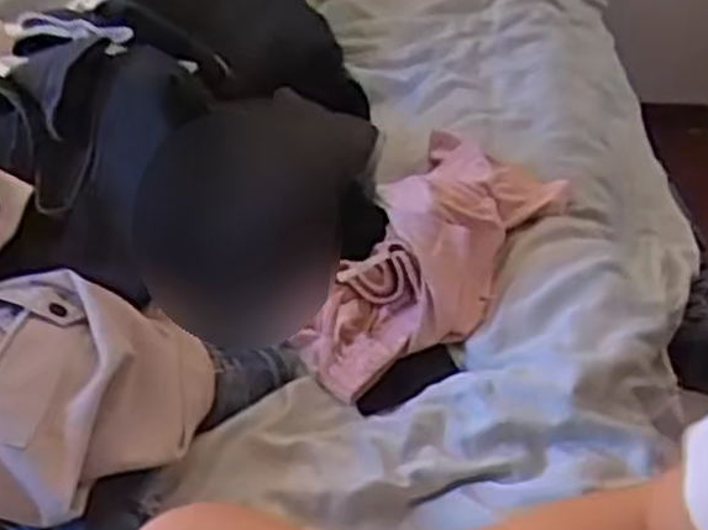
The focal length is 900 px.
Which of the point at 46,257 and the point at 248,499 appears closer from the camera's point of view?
the point at 248,499

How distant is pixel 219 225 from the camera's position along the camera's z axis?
91.9 cm

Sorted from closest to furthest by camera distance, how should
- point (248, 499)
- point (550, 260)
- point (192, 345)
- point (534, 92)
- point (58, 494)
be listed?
point (58, 494), point (248, 499), point (192, 345), point (550, 260), point (534, 92)

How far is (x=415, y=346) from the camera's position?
78.2 cm

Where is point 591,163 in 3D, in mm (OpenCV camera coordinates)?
(262, -110, 992)

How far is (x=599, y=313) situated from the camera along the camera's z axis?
778mm

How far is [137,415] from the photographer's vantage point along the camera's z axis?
66.3 centimetres

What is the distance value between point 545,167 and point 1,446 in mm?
603

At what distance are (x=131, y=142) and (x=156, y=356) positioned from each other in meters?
0.236

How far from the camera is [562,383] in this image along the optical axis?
706mm

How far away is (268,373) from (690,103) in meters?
1.941

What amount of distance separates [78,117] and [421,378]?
0.403 metres

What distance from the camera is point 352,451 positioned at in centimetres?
68.7

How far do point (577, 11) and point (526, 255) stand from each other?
751 mm

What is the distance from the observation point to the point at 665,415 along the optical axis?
0.726m

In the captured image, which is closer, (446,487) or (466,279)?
(446,487)

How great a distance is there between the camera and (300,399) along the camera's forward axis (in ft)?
2.422

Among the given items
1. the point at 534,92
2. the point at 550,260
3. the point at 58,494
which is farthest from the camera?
the point at 534,92

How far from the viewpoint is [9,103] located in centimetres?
88.0

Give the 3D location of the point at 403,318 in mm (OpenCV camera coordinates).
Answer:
(44, 48, 794)

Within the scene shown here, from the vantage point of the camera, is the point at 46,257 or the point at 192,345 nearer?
the point at 192,345

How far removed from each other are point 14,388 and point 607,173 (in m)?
0.661

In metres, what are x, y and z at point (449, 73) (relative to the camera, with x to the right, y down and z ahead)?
(0.120, -0.235, 1.141)
